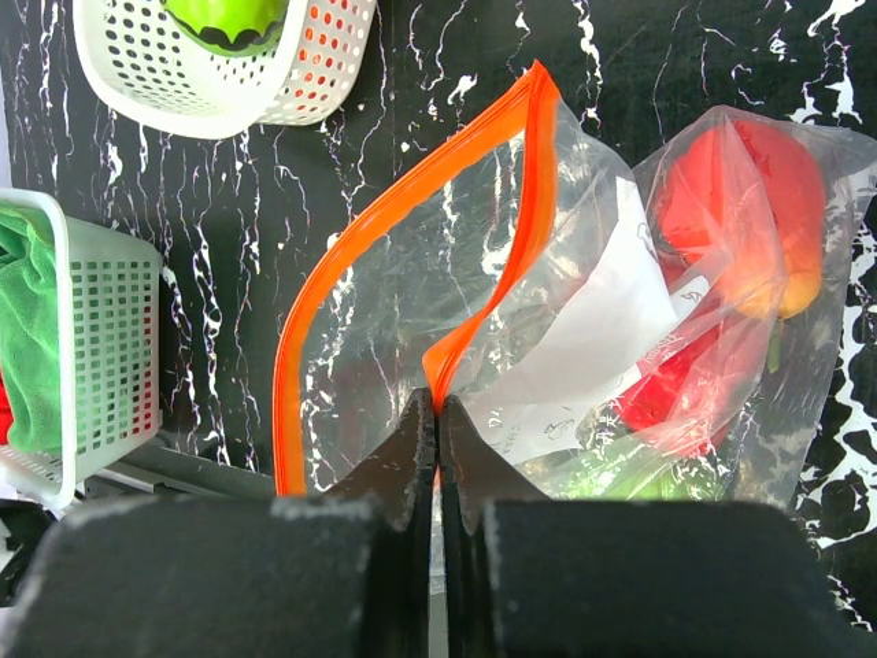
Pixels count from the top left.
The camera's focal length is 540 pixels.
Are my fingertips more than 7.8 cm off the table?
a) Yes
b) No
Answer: a) Yes
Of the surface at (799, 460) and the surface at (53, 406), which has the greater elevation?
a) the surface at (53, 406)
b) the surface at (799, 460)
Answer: a) the surface at (53, 406)
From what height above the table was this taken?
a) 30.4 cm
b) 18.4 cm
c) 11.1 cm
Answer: a) 30.4 cm
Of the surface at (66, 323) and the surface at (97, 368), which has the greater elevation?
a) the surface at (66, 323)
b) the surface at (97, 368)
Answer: a) the surface at (66, 323)
